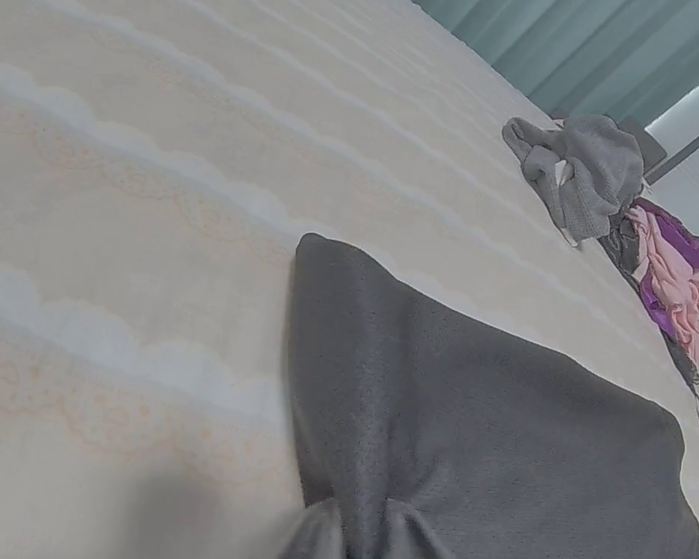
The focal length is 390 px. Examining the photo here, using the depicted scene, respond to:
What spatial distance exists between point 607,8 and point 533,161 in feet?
4.494

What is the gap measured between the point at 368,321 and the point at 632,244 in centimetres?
57.7

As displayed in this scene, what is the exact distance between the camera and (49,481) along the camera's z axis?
0.065 m

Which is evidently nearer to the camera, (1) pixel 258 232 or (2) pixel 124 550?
(2) pixel 124 550

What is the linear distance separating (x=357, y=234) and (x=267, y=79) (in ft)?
0.381

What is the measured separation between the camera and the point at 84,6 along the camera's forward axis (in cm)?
16.1

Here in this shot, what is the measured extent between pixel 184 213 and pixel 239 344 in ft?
0.167

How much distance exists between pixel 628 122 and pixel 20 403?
199.7 cm

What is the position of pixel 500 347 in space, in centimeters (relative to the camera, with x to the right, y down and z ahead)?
(6.9, 3.1, 16.9)

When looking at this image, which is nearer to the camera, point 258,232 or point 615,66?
point 258,232

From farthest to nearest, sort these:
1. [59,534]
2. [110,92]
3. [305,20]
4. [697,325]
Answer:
1. [697,325]
2. [305,20]
3. [110,92]
4. [59,534]

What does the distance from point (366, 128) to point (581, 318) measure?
222 mm

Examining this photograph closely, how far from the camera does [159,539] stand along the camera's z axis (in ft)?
0.233

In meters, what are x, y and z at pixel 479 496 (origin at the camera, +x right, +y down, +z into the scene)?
(0.047, 0.078, 0.124)

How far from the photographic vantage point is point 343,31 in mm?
358

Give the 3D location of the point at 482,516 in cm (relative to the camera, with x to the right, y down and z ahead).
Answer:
(4.8, 8.4, 11.9)

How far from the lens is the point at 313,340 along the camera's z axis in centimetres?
11.8

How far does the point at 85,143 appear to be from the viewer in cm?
11.9

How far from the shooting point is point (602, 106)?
1.437 m

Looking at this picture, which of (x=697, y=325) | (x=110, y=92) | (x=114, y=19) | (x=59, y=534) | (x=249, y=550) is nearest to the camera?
(x=59, y=534)

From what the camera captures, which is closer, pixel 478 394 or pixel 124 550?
pixel 124 550

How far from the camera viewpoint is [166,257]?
4.52 inches

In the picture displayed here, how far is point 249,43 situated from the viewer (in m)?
0.228
